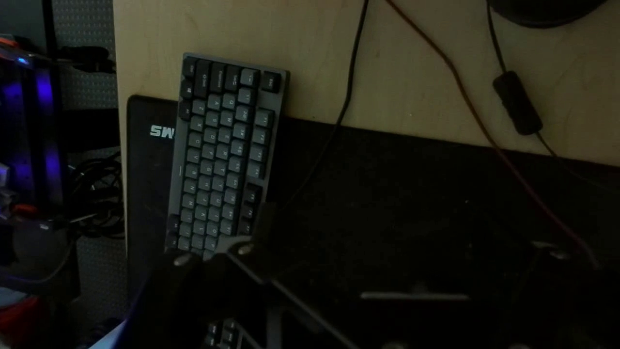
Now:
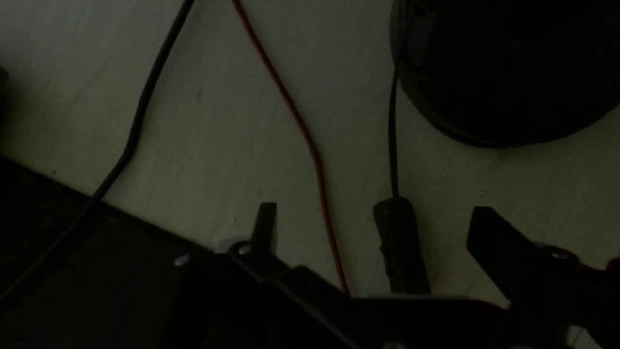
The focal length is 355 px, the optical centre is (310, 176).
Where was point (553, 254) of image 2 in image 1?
on the gripper
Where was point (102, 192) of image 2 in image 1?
[340, 120]
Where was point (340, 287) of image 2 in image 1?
[482, 135]
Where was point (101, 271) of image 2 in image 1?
[348, 162]
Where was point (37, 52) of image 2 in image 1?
[294, 60]
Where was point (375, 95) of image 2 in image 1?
[477, 19]
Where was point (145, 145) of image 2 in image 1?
[355, 89]
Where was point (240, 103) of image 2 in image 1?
[400, 51]
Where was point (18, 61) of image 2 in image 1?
[286, 68]
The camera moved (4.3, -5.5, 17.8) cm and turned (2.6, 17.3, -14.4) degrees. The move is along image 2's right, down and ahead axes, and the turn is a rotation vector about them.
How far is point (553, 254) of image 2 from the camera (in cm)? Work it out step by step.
Same point in image 1: it moves with the camera, so can't triangulate
Depth by eye ≈ 11.6 cm
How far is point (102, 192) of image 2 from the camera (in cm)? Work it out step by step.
Same point in image 1: (340, 120)
Lens distortion: small
With the camera's turn undone = (340, 120) rotated by (-2.6, -17.3, 14.4) degrees = (244, 131)
Shift in x = 244 − 102 = 142 px
Pixels from centre = 244 − 310 = -66 px
Depth = (focal length × move right − pixels from centre × move ahead) / shift = (355 × 4.3 − (-66) × 17.8) / 142 = (1526.5 − (-1174.8)) / 142 = 2701.3 / 142 = 19.0 cm
